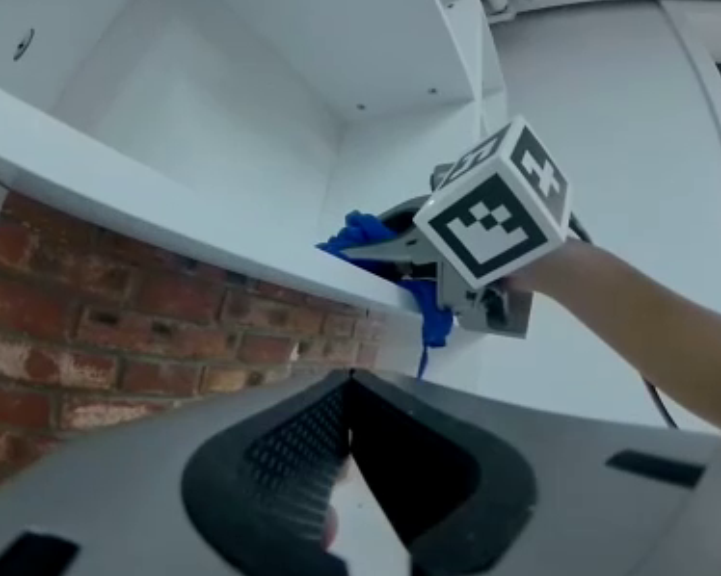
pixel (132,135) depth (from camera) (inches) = 8.7
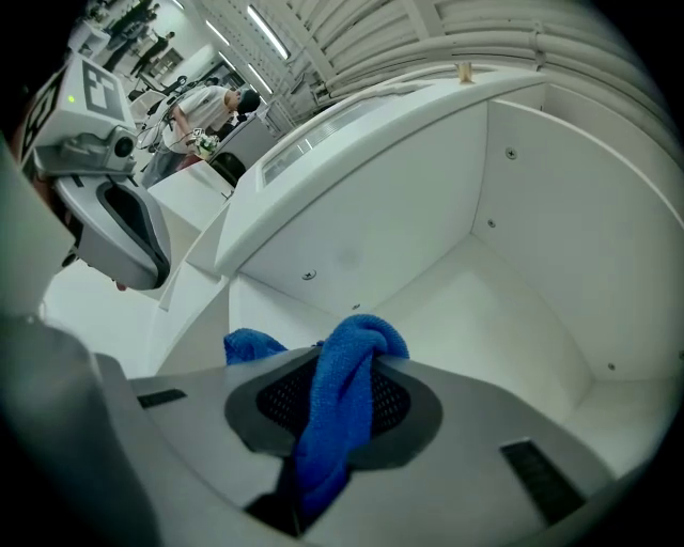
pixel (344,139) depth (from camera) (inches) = 4.1
